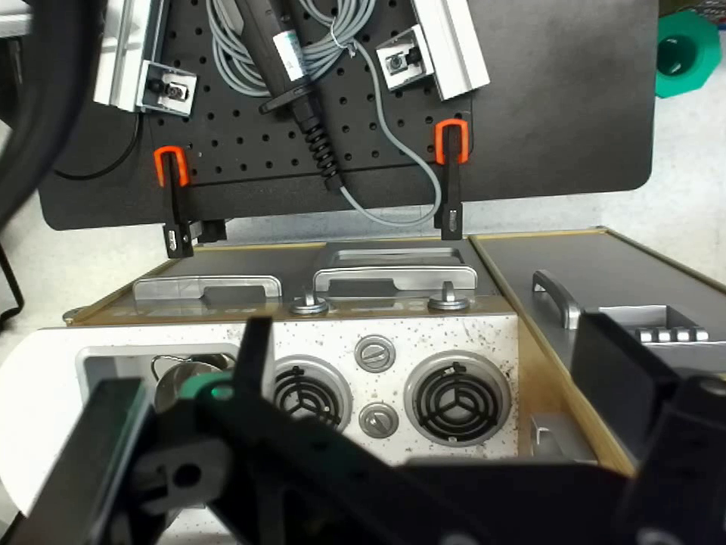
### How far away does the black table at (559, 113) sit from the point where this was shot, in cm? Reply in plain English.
51.2 centimetres.

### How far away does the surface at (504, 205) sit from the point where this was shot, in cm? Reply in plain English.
119.1 centimetres.

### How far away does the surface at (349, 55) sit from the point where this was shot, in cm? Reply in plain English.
50.9 centimetres.

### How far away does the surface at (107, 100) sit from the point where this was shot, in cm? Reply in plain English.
52.0 centimetres.

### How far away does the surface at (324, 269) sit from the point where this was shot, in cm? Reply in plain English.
84.7 centimetres.

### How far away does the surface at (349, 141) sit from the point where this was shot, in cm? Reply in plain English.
52.8 centimetres.

